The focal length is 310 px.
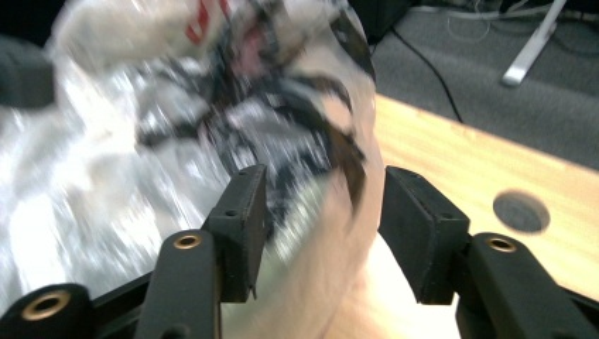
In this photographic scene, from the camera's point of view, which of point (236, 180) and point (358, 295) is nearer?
point (236, 180)

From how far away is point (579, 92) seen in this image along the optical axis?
3.828ft

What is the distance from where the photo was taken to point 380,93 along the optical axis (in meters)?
1.306

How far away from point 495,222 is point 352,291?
0.519 ft

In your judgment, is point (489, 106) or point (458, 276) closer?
point (458, 276)

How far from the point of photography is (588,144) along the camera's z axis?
103.6 cm

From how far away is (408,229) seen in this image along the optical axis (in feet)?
0.270

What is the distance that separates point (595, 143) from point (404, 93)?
65.7 centimetres

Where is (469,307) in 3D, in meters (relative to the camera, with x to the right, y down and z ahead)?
(0.037, 0.030, 0.066)

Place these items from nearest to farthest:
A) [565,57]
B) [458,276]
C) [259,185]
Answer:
[458,276] < [259,185] < [565,57]

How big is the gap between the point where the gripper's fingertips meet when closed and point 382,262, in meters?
0.217

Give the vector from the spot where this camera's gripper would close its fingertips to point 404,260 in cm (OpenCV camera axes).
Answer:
(2.1, 1.9, -2.7)

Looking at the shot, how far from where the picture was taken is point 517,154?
13.45 inches

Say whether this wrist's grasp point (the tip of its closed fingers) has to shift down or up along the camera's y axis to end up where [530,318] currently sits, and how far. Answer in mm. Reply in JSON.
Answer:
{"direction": "down", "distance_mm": 16}

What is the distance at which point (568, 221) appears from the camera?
11.64 inches

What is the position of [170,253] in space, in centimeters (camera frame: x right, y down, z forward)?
(-2.6, 1.7, 6.2)

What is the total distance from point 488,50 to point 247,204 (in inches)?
65.30

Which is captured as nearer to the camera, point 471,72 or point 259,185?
point 259,185

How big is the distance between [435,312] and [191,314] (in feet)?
0.912

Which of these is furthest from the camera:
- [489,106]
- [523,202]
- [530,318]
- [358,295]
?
[489,106]

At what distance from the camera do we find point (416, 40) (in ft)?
4.898

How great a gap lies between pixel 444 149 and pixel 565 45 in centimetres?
147.3

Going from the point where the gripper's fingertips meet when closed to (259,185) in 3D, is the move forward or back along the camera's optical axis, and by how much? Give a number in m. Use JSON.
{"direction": "back", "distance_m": 0.022}

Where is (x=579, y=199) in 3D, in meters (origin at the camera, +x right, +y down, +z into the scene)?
(0.282, 0.031, 0.306)

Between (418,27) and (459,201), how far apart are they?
1509mm

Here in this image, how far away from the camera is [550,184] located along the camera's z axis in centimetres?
31.8

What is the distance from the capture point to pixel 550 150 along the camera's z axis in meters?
1.043
